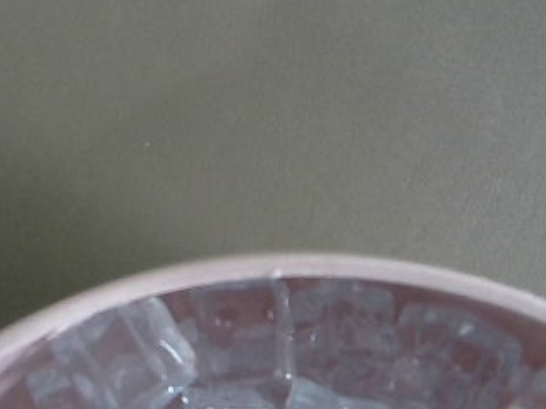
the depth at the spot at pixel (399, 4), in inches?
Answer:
8.8
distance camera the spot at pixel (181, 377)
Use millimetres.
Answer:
176
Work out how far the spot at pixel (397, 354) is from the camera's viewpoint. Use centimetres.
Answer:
18.3
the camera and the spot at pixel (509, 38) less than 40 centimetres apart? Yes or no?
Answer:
Yes
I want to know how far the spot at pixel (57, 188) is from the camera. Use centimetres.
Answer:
22.4
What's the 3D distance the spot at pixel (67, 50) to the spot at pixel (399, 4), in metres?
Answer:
0.093
